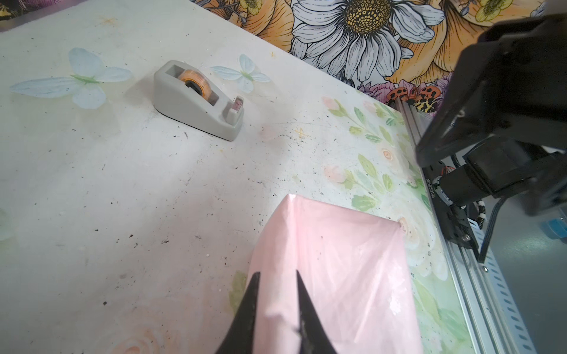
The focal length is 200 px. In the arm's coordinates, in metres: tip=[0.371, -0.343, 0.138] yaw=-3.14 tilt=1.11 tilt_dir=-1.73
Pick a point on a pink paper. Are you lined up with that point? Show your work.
Pink paper: pixel (343, 246)
Spot straight below the gripper: (274, 285)
Gap right in the picture ≈ 0.038 m
Gap up in the picture ≈ 0.019 m
Picture right, in the arm's axes = (cos(yaw), sin(yaw)) = (cos(-3.14), sin(-3.14)) = (-1.000, -0.002)
Picture up, in the arm's axes = (-sin(yaw), cos(yaw)) = (0.002, -1.000)
Move = gap right × picture right + gap up × picture up = 0.038 × (-1.000, -0.002) + 0.019 × (0.002, -1.000) = (-0.038, -0.019) m
Goal = tip + move = (0.371, -0.343) + (-0.038, -0.019) = (0.333, -0.362) m
Distance to move = √((-0.038)² + (-0.019)²) = 0.042 m
Lined up (within 0.02 m)? 0.042 ≥ 0.02, so no
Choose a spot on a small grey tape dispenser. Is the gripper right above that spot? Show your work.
Small grey tape dispenser: pixel (190, 100)
Spot straight below the gripper: (274, 285)
Gap right in the picture ≈ -0.086 m
Gap up in the picture ≈ 0.204 m
Picture right, in the arm's axes = (cos(yaw), sin(yaw)) = (cos(-3.14), sin(-3.14)) = (-1.000, -0.002)
Picture up, in the arm's axes = (-sin(yaw), cos(yaw)) = (0.002, -1.000)
Move = gap right × picture right + gap up × picture up = -0.086 × (-1.000, -0.002) + 0.204 × (0.002, -1.000) = (0.086, -0.204) m
Goal = tip + move = (0.371, -0.343) + (0.086, -0.204) = (0.457, -0.547) m
Distance to move = √(0.086² + (-0.204)²) = 0.221 m
Lined up (within 0.02 m)? 0.221 ≥ 0.02, so no
